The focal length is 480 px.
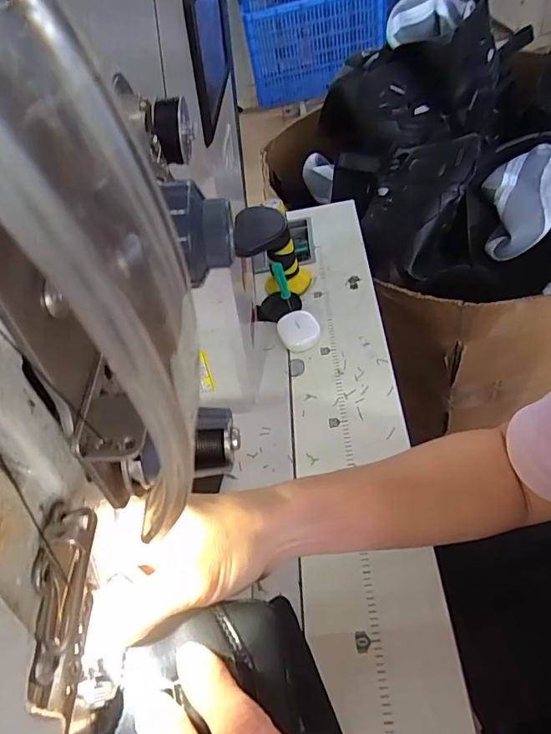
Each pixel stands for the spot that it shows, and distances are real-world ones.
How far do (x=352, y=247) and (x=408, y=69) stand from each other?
0.396 m

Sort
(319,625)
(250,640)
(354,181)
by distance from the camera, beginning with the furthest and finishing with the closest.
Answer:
1. (354,181)
2. (319,625)
3. (250,640)

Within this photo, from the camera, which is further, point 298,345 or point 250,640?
point 298,345

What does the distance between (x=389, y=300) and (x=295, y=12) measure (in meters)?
2.125

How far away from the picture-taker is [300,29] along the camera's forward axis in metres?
2.254

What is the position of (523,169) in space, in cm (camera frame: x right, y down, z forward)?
(40.0, -31.8, 76.7)

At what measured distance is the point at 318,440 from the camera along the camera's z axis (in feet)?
1.582

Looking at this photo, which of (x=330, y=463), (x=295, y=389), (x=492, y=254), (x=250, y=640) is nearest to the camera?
(x=250, y=640)

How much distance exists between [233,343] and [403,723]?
1.036ft

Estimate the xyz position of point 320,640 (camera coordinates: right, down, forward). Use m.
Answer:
(0.035, 0.209, 0.362)

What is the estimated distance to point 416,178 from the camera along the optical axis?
2.348 feet

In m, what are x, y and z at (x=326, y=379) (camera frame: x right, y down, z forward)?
(0.056, 0.014, 0.530)

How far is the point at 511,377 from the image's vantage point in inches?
29.18

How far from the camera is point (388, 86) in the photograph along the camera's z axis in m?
0.838

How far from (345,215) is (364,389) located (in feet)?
1.059

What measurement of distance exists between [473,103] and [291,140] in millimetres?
408

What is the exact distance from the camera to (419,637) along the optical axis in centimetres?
36.3

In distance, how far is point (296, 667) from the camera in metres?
0.258

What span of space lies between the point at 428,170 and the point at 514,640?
615 mm

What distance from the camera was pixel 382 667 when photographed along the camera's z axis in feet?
1.160

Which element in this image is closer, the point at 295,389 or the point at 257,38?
the point at 295,389

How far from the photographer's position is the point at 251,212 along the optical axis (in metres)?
0.388

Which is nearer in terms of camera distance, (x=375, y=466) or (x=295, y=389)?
(x=375, y=466)
